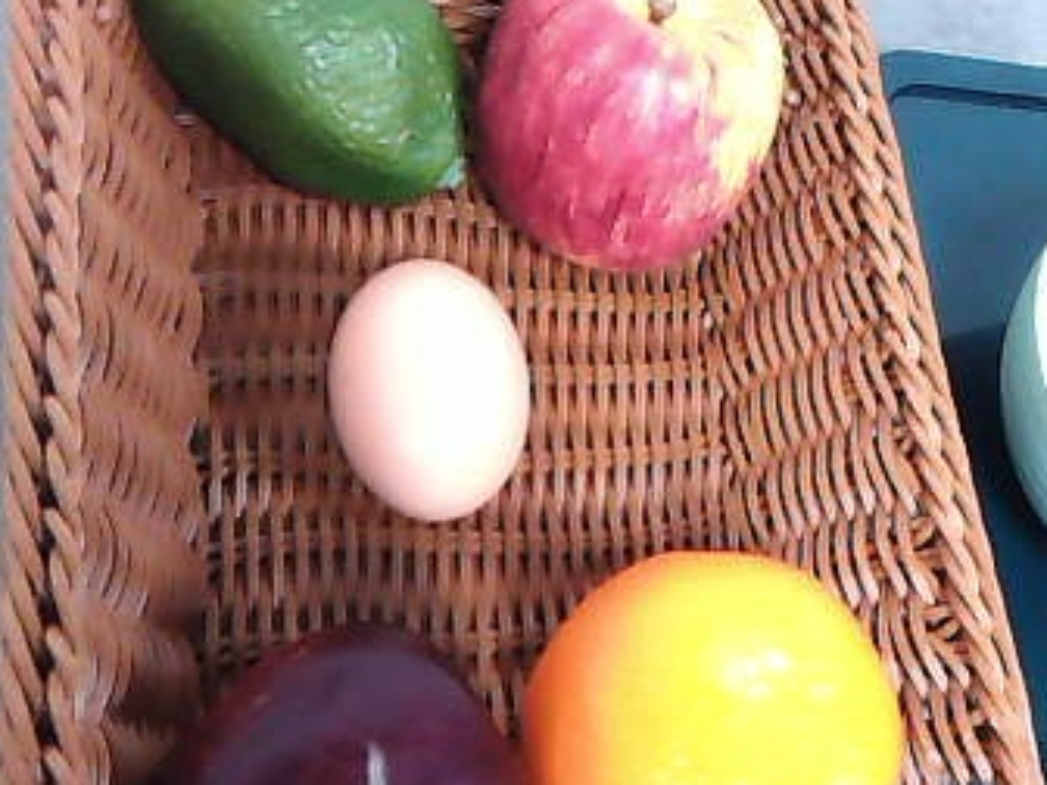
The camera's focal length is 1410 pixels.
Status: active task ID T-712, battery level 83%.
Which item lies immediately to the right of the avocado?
The apple
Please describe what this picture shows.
A brown wicker basket holds several pieces of produce and an egg, with a dark teal surface and part of a pale green object visible to the right.
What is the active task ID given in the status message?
The active task ID is T-712.
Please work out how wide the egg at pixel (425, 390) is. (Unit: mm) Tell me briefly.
Just about 43 mm.
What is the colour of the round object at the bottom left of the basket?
Dark purple
